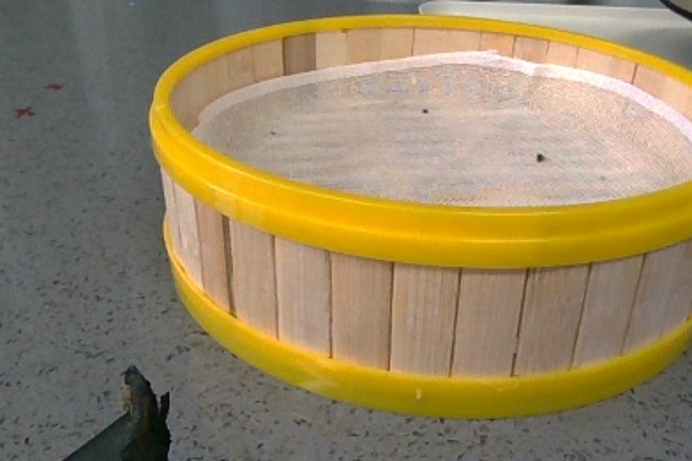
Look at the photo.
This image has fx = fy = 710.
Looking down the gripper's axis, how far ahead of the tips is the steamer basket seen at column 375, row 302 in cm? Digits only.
8.6
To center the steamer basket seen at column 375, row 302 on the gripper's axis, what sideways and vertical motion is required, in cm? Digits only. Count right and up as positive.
-1.3, -3.3
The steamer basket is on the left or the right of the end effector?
left
